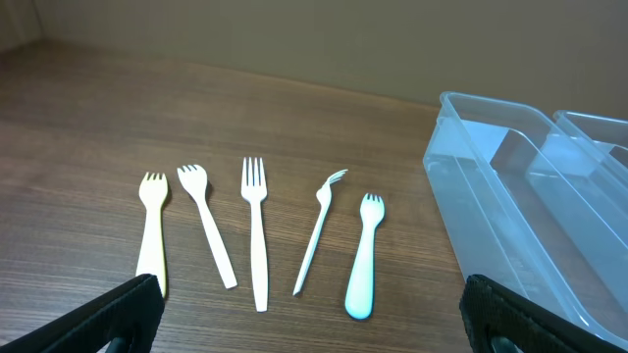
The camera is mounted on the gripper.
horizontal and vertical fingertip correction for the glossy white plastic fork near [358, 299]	right: 3.7 centimeters / down: 13.2 centimeters
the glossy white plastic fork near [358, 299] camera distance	25.9 centimeters
